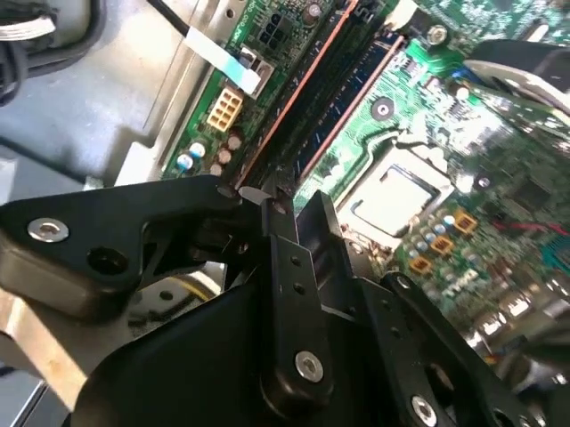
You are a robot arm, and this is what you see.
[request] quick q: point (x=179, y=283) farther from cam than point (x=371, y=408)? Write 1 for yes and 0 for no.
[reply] 1
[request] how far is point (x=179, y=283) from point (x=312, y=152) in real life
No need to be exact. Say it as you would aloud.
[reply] Fourteen centimetres.
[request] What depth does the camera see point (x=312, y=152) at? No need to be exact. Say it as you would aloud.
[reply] Sixteen centimetres.
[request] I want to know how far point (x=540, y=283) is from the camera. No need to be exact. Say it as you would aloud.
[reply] Twenty-two centimetres.
